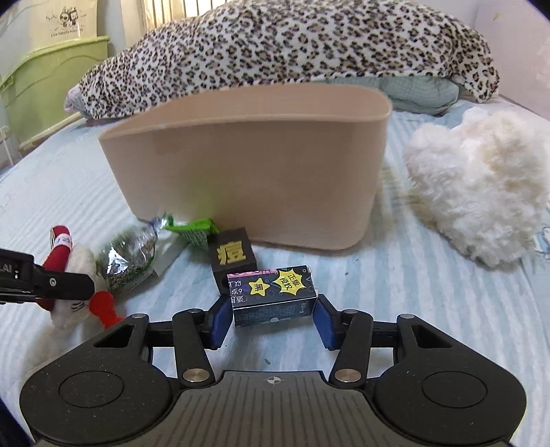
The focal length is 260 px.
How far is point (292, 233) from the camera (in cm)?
21.1
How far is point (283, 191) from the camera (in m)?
0.182
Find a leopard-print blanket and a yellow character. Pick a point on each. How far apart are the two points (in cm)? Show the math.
Leopard-print blanket: at (275, 48), depth ≈ 52.4 cm
Yellow character: at (232, 260), depth ≈ 18.2 cm
Difference across the image ≈ 50.8 cm
Depth difference = 52.4 − 18.2 = 34.2 cm
Total distance = √(difference across the image² + depth difference²) = √(50.8² + 34.2²) = 61.2 cm
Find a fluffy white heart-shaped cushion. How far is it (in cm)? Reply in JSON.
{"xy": [481, 182], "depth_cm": 16.4}
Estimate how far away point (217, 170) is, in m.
0.183
